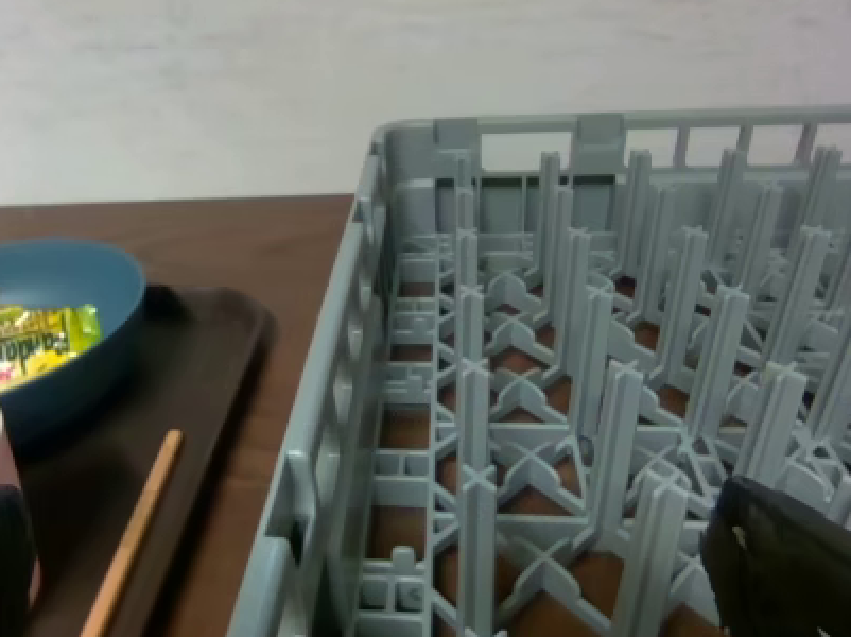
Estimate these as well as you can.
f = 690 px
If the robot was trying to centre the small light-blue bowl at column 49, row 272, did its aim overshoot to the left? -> no
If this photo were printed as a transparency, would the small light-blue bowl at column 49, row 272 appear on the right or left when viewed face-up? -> left
